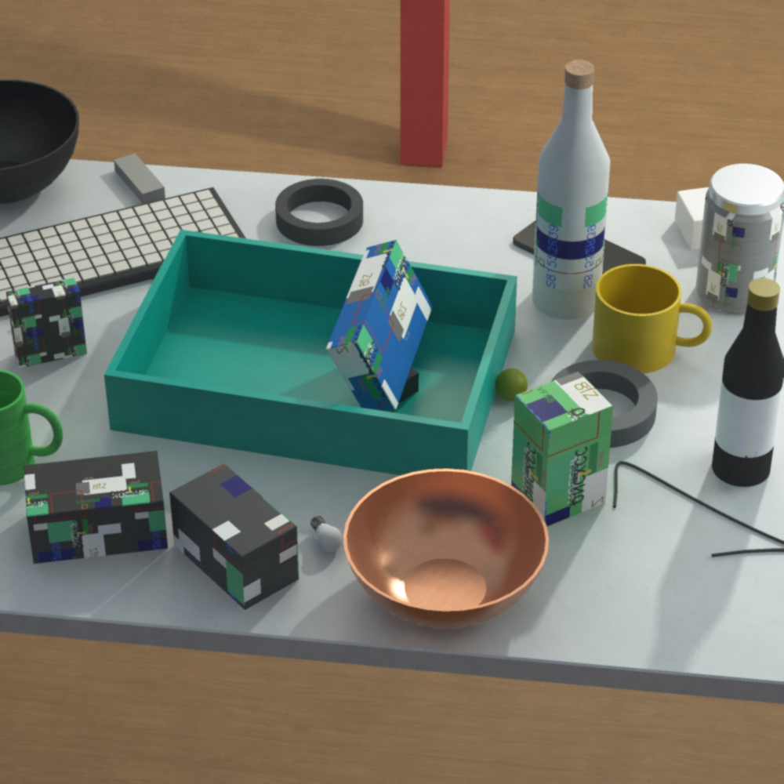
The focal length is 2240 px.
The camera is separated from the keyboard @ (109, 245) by 2.6 meters.
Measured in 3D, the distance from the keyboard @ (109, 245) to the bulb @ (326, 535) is 0.6 meters.
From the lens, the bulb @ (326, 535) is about 2.2 meters away.
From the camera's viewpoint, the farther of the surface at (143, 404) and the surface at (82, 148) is the surface at (82, 148).
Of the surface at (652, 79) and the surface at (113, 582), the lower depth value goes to the surface at (113, 582).
